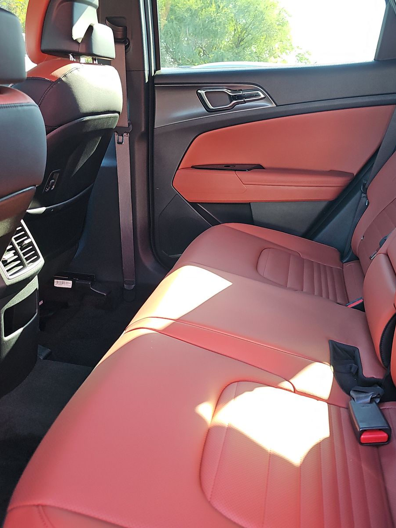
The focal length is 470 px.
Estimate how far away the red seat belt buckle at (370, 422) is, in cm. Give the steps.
Endpoints: (369, 402), (369, 445)
Actual span ≈ 7.4 cm
Span in pixels = 445 - 402 = 43 px
Distance from the camera = focal length · actual span / span in pixels = 470 · 7.4 / 43 = 80.9 cm
